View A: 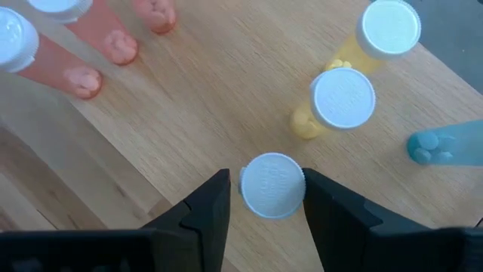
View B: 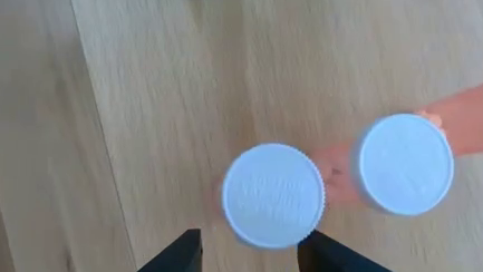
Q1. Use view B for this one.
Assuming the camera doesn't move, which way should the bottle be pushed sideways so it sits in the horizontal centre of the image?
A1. left

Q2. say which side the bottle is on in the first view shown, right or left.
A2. left

